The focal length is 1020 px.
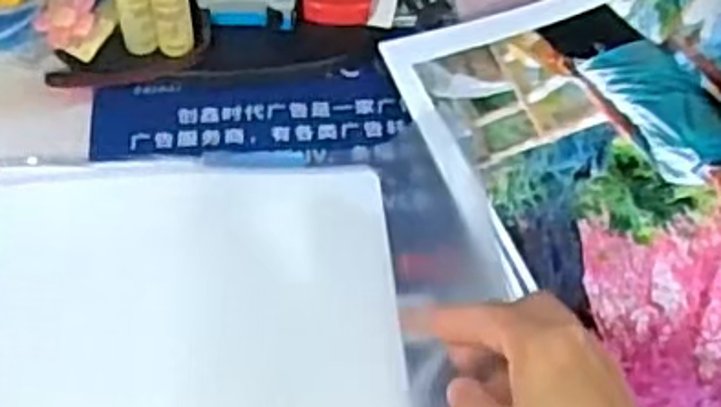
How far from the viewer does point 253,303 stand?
1.717 feet

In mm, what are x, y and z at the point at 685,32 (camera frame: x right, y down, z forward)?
(193, -102, 613)

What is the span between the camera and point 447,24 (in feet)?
2.125

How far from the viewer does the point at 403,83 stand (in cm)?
60.2

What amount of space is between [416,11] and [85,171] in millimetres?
238

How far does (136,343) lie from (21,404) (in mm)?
61

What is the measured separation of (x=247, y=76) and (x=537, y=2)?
190 mm

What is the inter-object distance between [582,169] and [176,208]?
0.723 feet

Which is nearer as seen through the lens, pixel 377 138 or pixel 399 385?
pixel 399 385

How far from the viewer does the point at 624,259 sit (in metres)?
0.523

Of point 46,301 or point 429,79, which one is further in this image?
point 429,79

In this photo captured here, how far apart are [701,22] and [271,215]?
284 mm

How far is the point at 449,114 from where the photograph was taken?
0.582 meters

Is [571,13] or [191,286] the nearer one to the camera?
[191,286]

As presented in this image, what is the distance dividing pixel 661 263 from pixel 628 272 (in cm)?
1.8

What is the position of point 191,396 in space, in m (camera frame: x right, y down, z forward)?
(-0.082, 0.093, 0.496)

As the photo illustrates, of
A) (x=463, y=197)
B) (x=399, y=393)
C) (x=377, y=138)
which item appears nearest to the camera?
(x=399, y=393)

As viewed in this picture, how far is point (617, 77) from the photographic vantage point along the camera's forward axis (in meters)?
0.596

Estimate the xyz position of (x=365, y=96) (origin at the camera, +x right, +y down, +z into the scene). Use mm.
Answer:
(3, -65, 619)

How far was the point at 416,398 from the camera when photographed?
1.605 feet

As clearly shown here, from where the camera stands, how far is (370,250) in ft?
1.777

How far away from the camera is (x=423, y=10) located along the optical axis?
65.9cm

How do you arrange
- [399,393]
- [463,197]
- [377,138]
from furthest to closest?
[377,138] → [463,197] → [399,393]
